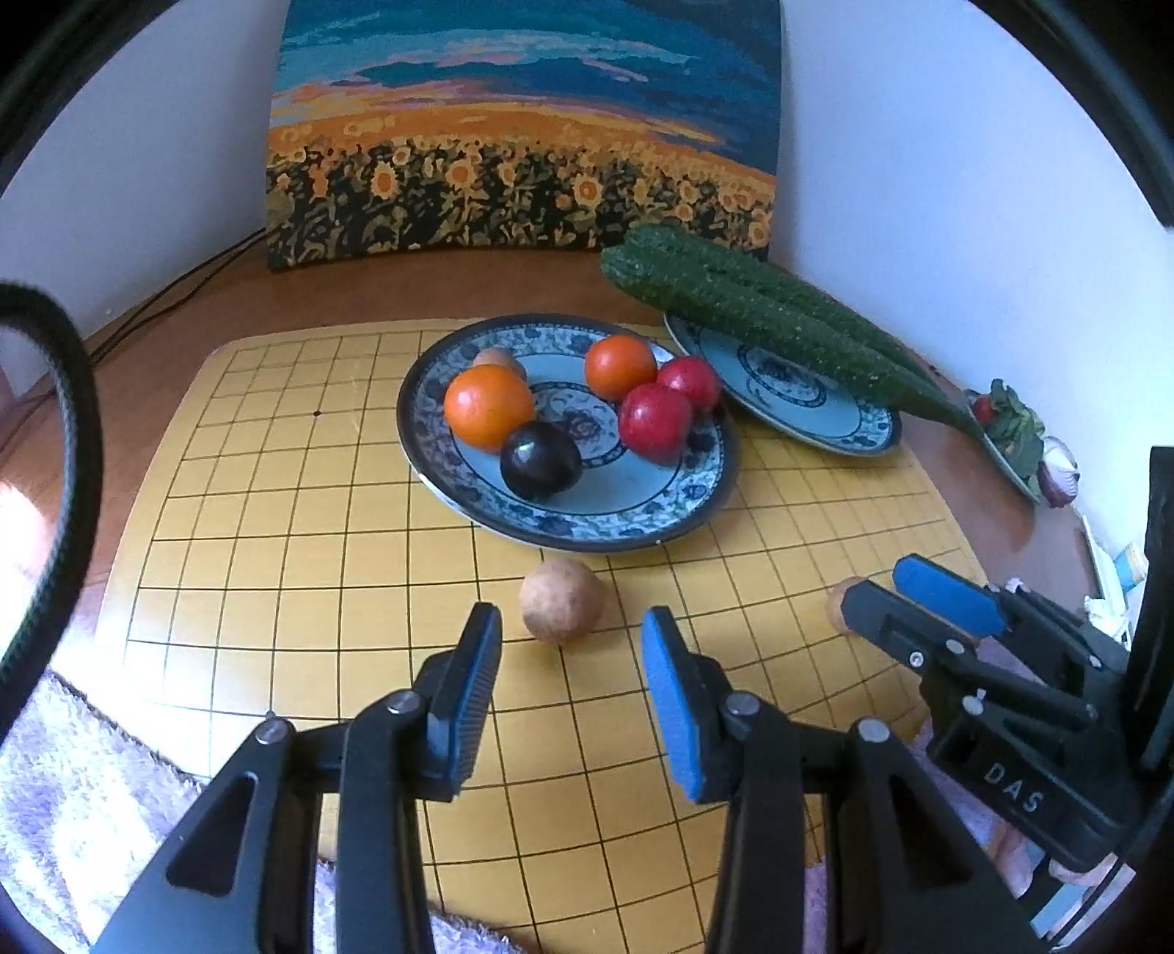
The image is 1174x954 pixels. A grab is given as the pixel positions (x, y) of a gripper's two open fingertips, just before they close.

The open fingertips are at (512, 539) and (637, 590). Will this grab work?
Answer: No

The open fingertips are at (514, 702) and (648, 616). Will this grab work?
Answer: No

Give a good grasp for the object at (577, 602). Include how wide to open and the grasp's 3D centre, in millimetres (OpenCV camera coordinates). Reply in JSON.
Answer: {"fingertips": [[488, 591], [625, 638]], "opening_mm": 46, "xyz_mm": [-4, 36, 139]}

